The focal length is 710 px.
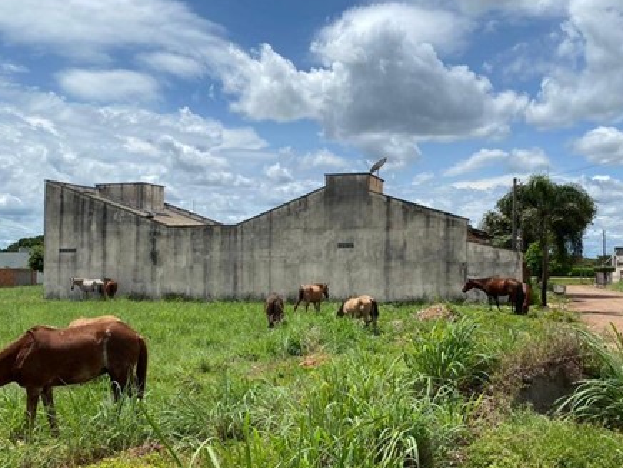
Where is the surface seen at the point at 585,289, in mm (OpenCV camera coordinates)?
(21129, 4322, 55150)

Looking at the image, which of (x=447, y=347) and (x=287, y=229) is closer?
(x=447, y=347)

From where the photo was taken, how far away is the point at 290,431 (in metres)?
5.30

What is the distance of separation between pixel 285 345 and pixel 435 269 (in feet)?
54.7

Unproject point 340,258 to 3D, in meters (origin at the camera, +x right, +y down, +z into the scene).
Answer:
(1.31, 1.10, 31.68)

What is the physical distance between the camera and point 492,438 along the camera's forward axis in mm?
6081

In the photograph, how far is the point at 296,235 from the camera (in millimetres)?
32494

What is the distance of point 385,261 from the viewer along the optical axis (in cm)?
3097

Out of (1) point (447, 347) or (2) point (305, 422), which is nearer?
(2) point (305, 422)

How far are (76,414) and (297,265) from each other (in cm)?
2557

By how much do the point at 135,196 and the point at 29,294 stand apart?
8.34 metres

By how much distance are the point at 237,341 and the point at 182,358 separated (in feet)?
9.48

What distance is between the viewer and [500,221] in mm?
47357

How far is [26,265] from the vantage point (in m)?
77.5

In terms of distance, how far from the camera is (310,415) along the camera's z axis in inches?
213

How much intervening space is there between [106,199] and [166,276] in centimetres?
626

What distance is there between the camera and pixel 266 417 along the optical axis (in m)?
6.32

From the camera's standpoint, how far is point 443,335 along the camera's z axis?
306 inches

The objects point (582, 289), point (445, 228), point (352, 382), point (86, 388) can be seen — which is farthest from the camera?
point (582, 289)

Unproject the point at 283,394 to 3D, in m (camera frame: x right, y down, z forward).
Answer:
(-0.26, 1.51, 6.65)

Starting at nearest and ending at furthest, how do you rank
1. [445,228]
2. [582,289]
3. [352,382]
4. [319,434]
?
[319,434] → [352,382] → [445,228] → [582,289]

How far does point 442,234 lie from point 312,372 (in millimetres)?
22465
